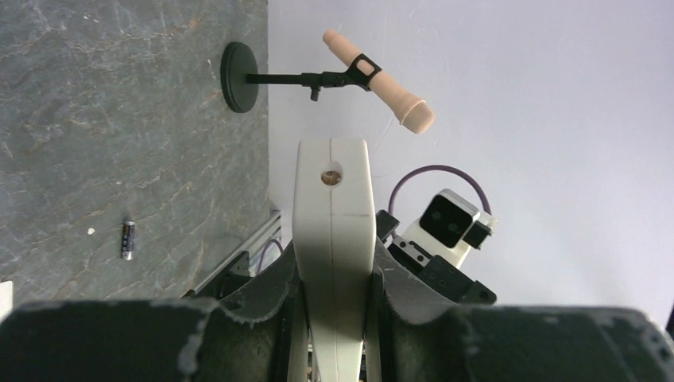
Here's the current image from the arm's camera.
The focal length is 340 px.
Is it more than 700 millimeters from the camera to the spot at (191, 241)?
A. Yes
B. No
B
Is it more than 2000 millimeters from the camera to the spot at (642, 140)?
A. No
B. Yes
A
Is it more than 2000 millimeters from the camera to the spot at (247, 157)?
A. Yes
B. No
B
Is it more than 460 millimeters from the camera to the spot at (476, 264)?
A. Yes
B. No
A
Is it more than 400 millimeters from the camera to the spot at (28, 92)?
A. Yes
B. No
B
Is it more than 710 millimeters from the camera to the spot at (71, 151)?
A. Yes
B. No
B
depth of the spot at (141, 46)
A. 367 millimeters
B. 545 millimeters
A
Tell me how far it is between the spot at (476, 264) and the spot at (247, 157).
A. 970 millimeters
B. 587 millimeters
B
